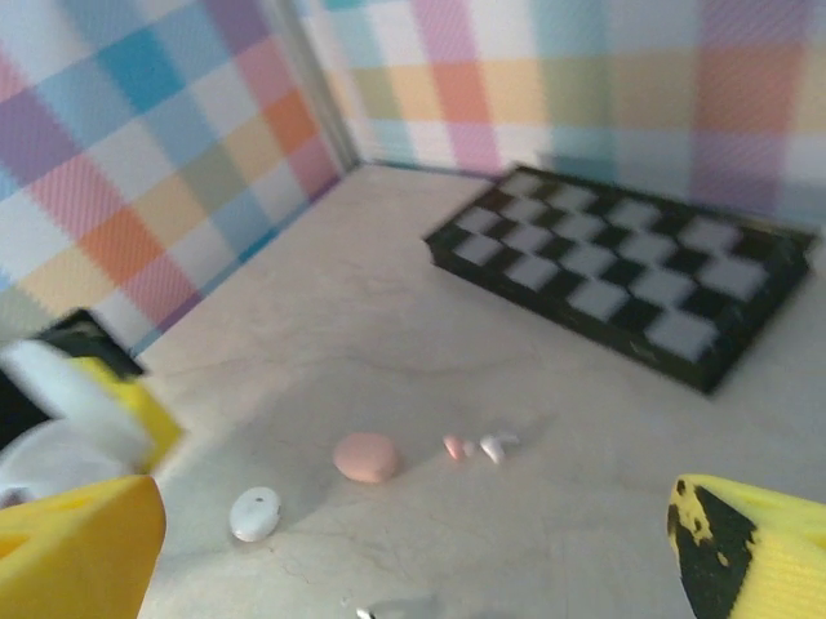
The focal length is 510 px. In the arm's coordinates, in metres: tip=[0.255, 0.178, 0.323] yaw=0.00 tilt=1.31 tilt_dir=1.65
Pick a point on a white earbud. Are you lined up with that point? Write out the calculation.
White earbud: at (494, 446)
Spot straight below the gripper: below the picture
Offset right in the picture: about -0.017 m
Offset up in the picture: about 0.201 m
Picture right, in the arm's axes = (cos(yaw), sin(yaw)) = (cos(0.00), sin(0.00)) = (1.000, 0.000)
Picture up, in the arm's axes = (-sin(yaw), cos(yaw)) = (0.000, 1.000)
Move = offset right * picture right + offset up * picture up = -0.017 * (1.000, 0.000) + 0.201 * (0.000, 1.000) = (-0.017, 0.201) m
Target = tip + move = (0.255, 0.178) + (-0.017, 0.201) = (0.238, 0.379) m
Length of the move = sqrt((-0.017)^2 + 0.201^2) = 0.202 m
Lined up (within 0.02 m)? 0.202 >= 0.02, so no
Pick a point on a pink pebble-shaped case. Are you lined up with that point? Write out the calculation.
Pink pebble-shaped case: at (368, 457)
Spot straight below the gripper: below the picture
Offset right in the picture: about -0.128 m
Offset up in the picture: about 0.206 m
Picture right, in the arm's axes = (cos(yaw), sin(yaw)) = (cos(0.00), sin(0.00)) = (1.000, 0.000)
Picture up, in the arm's axes = (-sin(yaw), cos(yaw)) = (0.000, 1.000)
Move = offset right * picture right + offset up * picture up = -0.128 * (1.000, 0.000) + 0.206 * (0.000, 1.000) = (-0.128, 0.206) m
Target = tip + move = (0.255, 0.178) + (-0.128, 0.206) = (0.127, 0.384) m
Length of the move = sqrt((-0.128)^2 + 0.206^2) = 0.243 m
Lined up (within 0.02 m)? 0.243 >= 0.02, so no
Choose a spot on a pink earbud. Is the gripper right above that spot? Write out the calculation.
Pink earbud: at (456, 448)
Spot straight below the gripper: below the picture
Offset right in the picture: about -0.051 m
Offset up in the picture: about 0.209 m
Picture right, in the arm's axes = (cos(yaw), sin(yaw)) = (cos(0.00), sin(0.00)) = (1.000, 0.000)
Picture up, in the arm's axes = (-sin(yaw), cos(yaw)) = (0.000, 1.000)
Move = offset right * picture right + offset up * picture up = -0.051 * (1.000, 0.000) + 0.209 * (0.000, 1.000) = (-0.051, 0.209) m
Target = tip + move = (0.255, 0.178) + (-0.051, 0.209) = (0.204, 0.387) m
Length of the move = sqrt((-0.051)^2 + 0.209^2) = 0.215 m
Lined up (within 0.02 m)? 0.215 >= 0.02, so no
